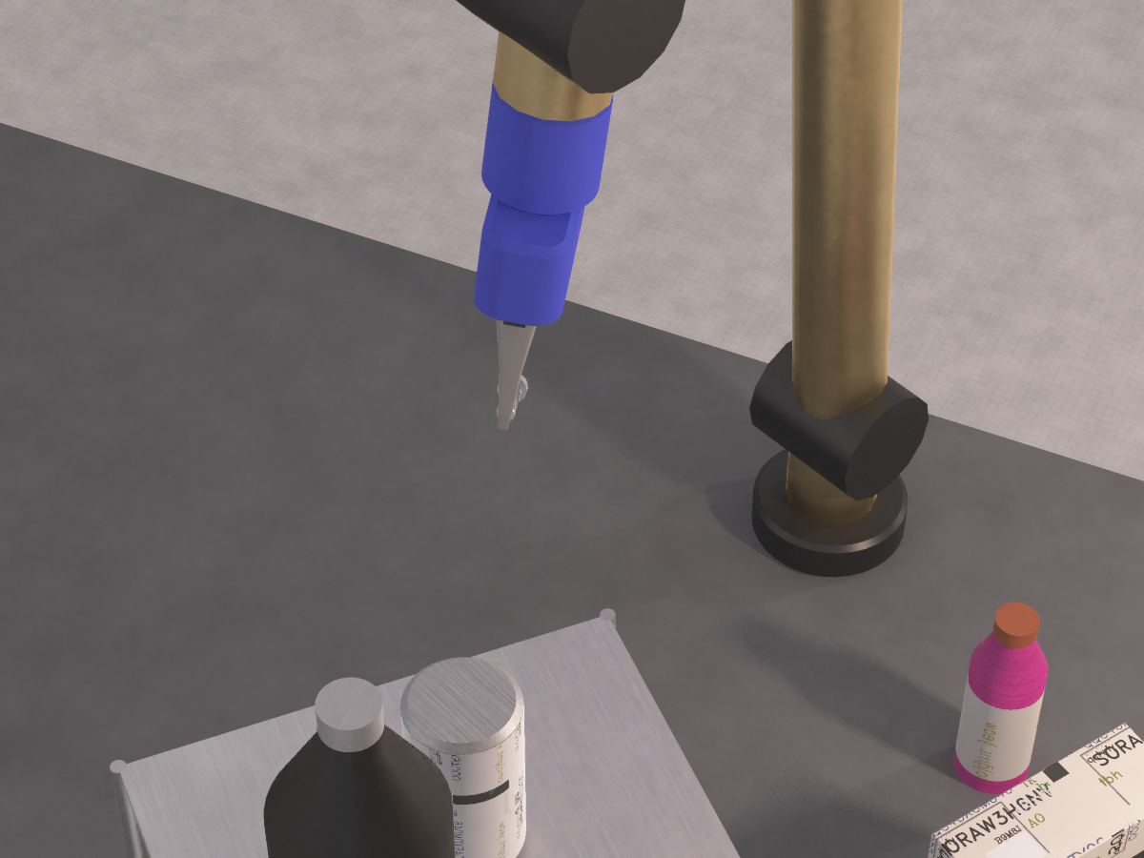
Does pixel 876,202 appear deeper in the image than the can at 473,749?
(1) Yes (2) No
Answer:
(1) Yes
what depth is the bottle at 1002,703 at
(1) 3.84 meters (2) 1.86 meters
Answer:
(2) 1.86 meters
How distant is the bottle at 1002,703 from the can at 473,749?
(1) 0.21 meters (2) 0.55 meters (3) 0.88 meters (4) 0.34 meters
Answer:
(2) 0.55 meters
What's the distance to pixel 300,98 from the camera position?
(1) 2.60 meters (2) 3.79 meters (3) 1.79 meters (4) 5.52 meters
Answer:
(2) 3.79 meters
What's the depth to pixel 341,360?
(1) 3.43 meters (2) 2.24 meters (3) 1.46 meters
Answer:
(2) 2.24 meters
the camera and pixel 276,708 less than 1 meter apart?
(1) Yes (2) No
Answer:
(2) No
